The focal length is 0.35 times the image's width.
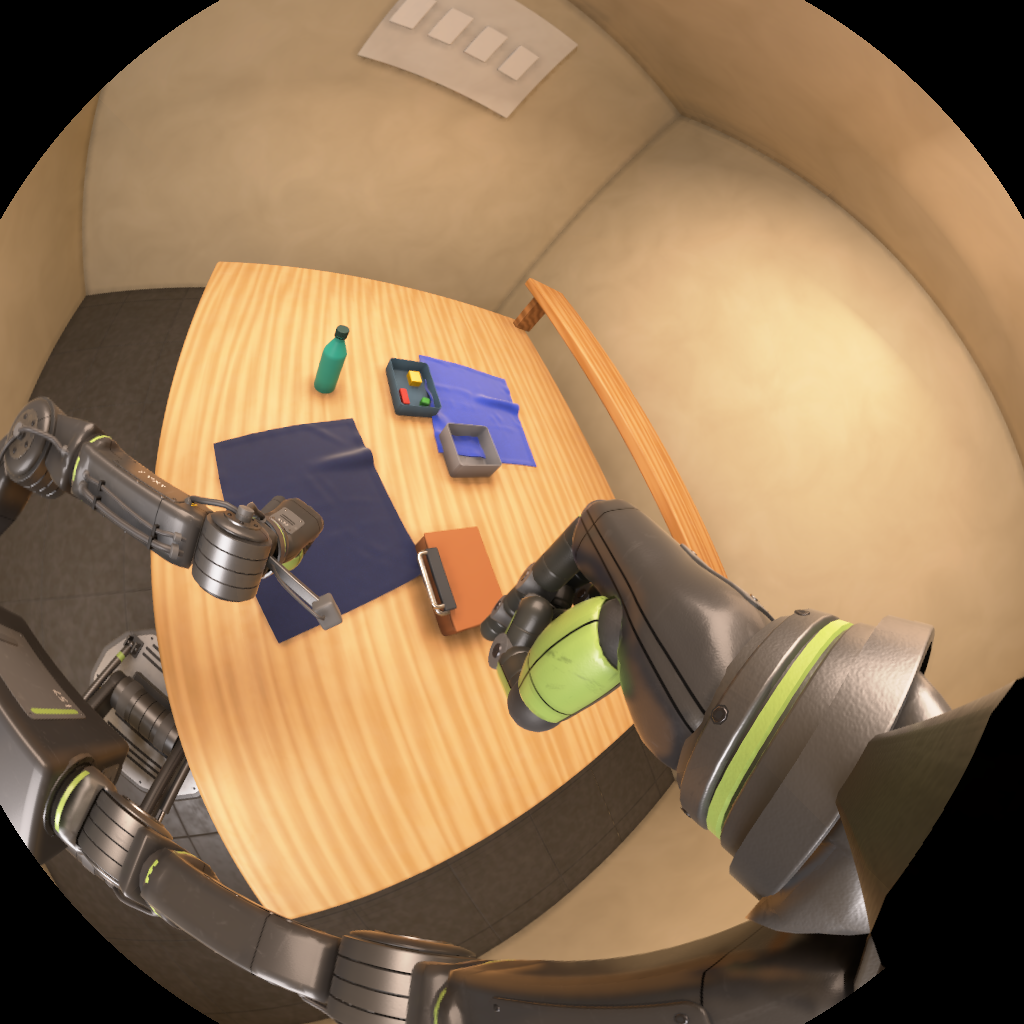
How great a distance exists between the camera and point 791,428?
1274 mm

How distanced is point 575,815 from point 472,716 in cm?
138.1

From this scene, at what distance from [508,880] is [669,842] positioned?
878 mm

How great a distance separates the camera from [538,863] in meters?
1.074

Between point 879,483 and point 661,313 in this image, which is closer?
point 879,483

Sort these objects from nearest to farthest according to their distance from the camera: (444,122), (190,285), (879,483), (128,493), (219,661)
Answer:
1. (128,493)
2. (219,661)
3. (879,483)
4. (444,122)
5. (190,285)

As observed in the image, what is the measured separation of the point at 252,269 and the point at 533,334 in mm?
2052

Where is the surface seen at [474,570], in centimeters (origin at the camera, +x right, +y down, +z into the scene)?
(-7.5, 11.7, 70.1)

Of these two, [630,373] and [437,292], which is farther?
[437,292]

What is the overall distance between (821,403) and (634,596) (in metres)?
1.816

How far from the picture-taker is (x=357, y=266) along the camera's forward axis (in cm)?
185.2

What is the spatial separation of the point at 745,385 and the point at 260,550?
6.293 ft

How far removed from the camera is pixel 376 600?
62.0 centimetres

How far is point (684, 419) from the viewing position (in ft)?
5.578

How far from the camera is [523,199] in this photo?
177.0 centimetres

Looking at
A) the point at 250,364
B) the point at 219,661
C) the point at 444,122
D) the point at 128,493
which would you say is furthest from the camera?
the point at 444,122

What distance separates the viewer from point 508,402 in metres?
1.124

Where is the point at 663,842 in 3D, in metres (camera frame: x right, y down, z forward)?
(0.808, 1.763, 1.183)

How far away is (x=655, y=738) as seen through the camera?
6.6 centimetres

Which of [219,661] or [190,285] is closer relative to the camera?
[219,661]

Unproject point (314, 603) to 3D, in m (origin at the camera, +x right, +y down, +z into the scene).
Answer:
(-0.184, 0.085, 0.288)

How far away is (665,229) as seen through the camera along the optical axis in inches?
60.57

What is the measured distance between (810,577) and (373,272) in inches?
124.84
